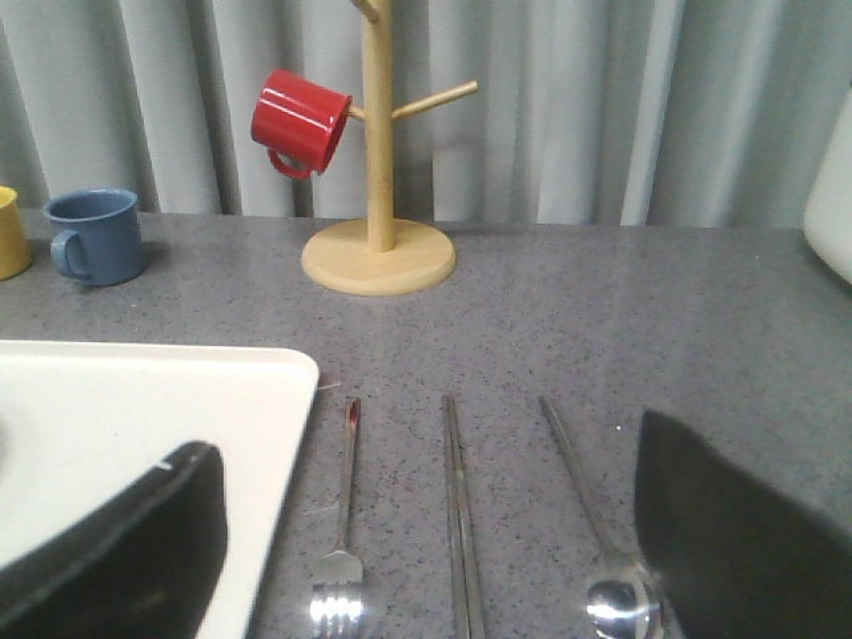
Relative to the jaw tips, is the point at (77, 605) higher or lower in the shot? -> Lower
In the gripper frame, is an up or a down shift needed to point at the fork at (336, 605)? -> Down
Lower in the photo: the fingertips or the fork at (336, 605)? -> The fork at (336, 605)
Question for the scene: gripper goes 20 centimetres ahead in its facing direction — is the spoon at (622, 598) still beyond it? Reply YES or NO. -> NO
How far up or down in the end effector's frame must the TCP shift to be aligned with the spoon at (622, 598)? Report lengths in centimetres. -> 17.9 centimetres down
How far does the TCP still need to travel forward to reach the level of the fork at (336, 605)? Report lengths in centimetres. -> 15.0 centimetres
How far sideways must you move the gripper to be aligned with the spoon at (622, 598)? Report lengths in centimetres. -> 9.5 centimetres to the right
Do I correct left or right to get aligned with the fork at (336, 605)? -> Left
